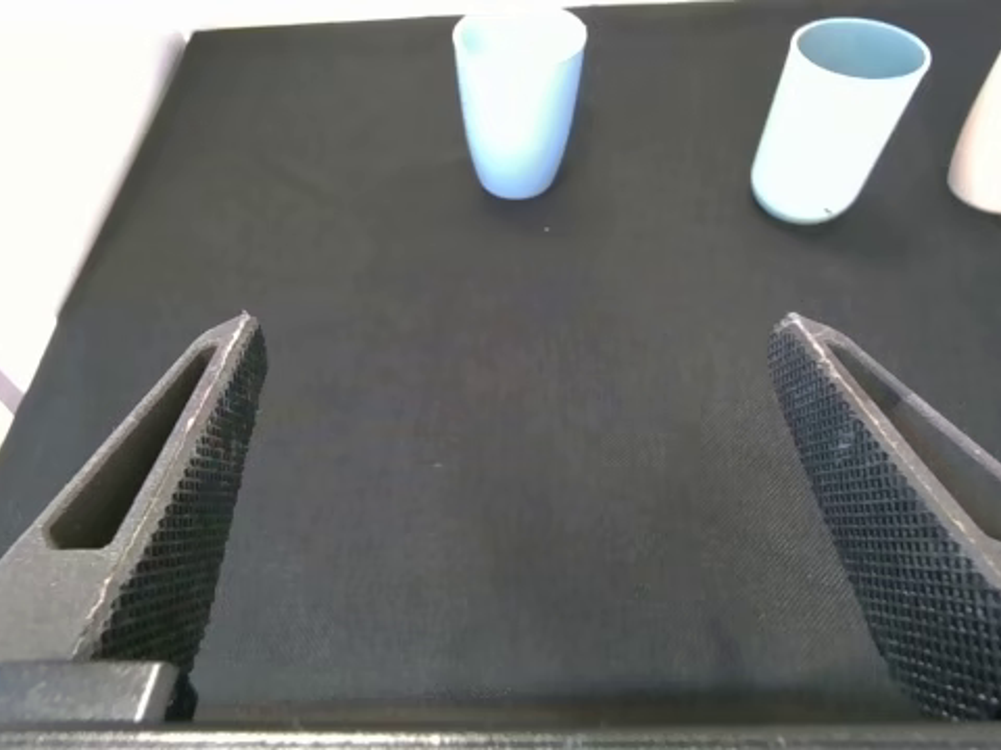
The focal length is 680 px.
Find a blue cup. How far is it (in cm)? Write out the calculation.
Pixel: (520, 48)
Edges: (464, 109), (574, 102)
Apparent size = sqrt((574 - 464)^2 + (109 - 102)^2) = 110 px
Actual size: about 6.7 cm
Depth = focal length * actual size / apparent size = 680 * 6.7 / 110 = 41.4 cm
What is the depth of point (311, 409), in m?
0.37
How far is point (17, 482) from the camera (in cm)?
35.1
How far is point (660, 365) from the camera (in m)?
0.37
